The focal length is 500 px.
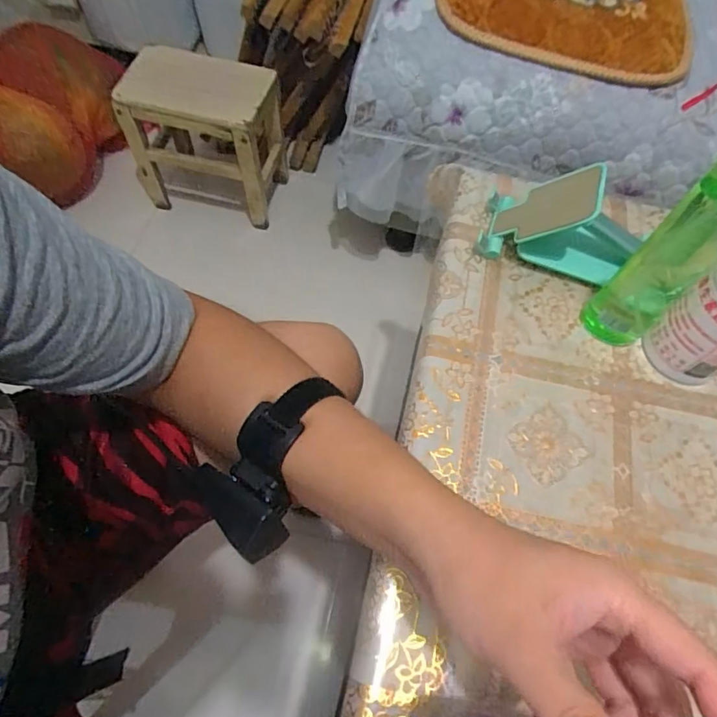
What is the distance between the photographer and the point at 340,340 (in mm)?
448

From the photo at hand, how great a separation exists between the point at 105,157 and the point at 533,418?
3.736 feet

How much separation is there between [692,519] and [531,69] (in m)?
0.640

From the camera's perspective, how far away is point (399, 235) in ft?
3.487

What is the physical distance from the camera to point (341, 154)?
83.3 cm

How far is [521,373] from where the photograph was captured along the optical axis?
0.390 m

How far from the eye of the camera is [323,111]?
1.133 metres

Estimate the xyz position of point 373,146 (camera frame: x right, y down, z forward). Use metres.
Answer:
(0.024, -0.345, 0.811)

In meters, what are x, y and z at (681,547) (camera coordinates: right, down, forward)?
(0.217, 0.127, 0.335)

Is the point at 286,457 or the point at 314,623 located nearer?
the point at 286,457

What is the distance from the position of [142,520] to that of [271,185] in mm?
914

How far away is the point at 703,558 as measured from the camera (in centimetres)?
33.3

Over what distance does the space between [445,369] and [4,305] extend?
0.283 meters

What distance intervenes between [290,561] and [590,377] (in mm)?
601

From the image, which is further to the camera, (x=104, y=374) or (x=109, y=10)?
(x=109, y=10)

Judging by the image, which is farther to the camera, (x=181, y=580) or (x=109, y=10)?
(x=109, y=10)

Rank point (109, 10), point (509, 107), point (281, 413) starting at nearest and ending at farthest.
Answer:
point (281, 413)
point (509, 107)
point (109, 10)

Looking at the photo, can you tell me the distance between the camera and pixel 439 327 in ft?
1.325

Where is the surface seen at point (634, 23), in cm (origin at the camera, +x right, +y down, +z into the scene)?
(40.0, -48.6, 72.2)

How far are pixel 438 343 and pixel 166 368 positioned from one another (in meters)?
0.204

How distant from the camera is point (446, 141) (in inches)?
30.49

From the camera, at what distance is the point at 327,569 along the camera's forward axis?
806 millimetres

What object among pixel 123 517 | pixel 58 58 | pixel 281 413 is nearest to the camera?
pixel 281 413
